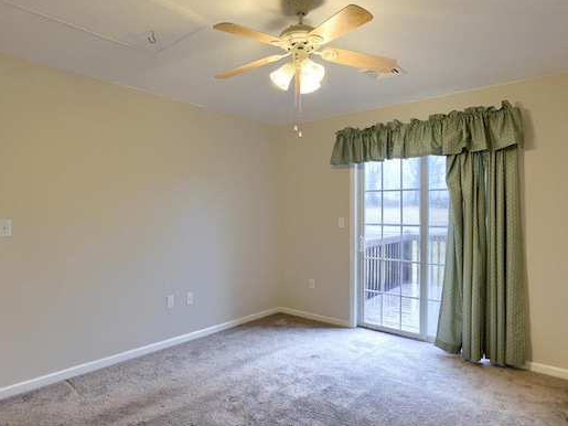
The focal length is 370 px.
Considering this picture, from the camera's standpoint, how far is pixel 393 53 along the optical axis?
2.54 metres

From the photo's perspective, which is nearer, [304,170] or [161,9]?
[161,9]

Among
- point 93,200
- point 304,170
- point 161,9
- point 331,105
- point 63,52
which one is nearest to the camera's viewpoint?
point 161,9

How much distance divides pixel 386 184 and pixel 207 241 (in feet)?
6.53

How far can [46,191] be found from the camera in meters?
2.71

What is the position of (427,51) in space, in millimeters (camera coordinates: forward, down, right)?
(2508, -1094, 969)

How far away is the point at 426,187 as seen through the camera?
3.64 m

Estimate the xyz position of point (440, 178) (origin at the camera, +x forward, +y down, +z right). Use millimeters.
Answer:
(3551, -333, 1501)

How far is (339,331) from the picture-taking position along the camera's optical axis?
3.96 metres

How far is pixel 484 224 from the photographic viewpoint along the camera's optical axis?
316 cm

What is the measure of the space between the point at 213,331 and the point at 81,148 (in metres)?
2.19

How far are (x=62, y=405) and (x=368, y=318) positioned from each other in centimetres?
295

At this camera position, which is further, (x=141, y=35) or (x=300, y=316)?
(x=300, y=316)

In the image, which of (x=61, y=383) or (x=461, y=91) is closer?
(x=61, y=383)

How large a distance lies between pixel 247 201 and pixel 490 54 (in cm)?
271

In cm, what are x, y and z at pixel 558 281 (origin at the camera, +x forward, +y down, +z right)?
(292, 54, 216)

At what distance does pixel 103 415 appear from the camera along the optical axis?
90.8 inches

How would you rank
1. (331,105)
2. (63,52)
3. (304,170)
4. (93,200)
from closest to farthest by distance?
1. (63,52)
2. (93,200)
3. (331,105)
4. (304,170)

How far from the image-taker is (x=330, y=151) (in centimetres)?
423

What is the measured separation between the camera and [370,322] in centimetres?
408

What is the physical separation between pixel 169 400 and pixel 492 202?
2929mm

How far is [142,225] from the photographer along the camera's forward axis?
3283mm

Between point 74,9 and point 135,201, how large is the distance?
64.0 inches
